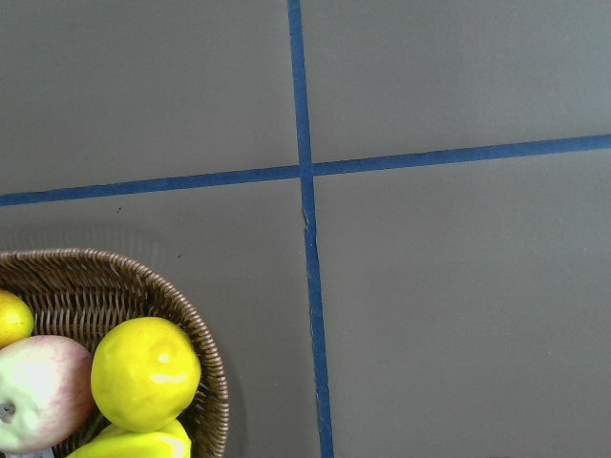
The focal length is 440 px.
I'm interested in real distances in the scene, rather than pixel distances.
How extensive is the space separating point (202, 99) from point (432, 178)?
0.638 ft

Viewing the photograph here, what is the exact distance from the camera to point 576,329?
0.329 metres

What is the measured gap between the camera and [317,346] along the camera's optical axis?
1.148 ft

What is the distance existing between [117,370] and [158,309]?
0.226 feet

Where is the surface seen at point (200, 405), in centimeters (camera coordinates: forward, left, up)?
(33.5, 8.1, -13.5)

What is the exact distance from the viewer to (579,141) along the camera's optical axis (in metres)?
0.328

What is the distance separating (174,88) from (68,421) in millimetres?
262

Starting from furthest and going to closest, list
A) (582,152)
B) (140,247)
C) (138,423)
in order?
(140,247), (582,152), (138,423)

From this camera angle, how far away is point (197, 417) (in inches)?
13.30

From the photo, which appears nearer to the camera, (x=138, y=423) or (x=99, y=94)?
(x=138, y=423)

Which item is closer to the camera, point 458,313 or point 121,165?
point 458,313

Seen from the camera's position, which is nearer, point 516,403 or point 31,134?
point 516,403

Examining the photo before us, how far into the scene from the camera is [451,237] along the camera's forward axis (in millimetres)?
338

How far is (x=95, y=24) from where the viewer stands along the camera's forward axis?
0.371 meters

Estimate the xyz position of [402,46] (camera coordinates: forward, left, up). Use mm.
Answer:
(341, -74, 140)

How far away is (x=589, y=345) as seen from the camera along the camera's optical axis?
32.8 centimetres

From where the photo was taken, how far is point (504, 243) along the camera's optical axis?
0.334m

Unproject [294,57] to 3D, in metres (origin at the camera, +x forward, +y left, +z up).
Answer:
(0.351, 0.010, 0.135)

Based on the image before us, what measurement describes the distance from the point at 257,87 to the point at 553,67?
225mm

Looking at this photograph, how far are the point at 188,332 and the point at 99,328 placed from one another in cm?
8.9

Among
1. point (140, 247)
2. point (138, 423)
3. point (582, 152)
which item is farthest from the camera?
point (140, 247)

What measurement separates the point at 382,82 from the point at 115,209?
240 mm

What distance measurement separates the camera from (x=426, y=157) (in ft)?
1.116
